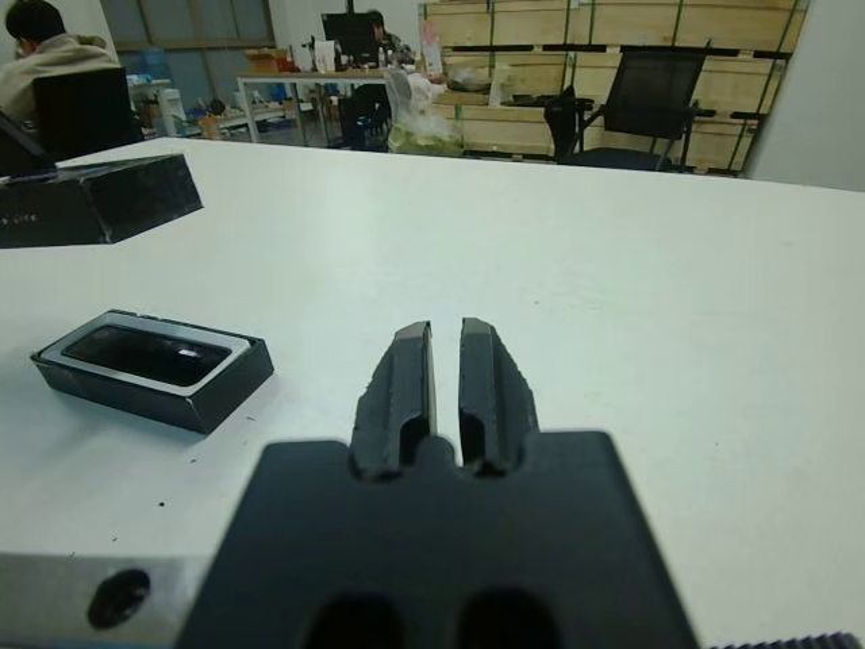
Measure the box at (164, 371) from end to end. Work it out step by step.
Actual size ~ 11.1 cm
Endpoints: (44, 347), (254, 390)
Size in pixels = sqrt((254 - 44)**2 + (390 - 347)**2) = 214 px
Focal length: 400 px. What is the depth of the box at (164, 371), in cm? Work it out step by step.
Depth = focal length * actual size / size in pixels = 400 * 11.1 / 214 = 20.7 cm
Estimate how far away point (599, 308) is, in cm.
26.7
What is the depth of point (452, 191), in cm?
49.3
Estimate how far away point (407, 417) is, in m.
0.077
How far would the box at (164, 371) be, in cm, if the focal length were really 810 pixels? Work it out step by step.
Depth = focal length * actual size / size in pixels = 810 * 11.1 / 214 = 42.0 cm
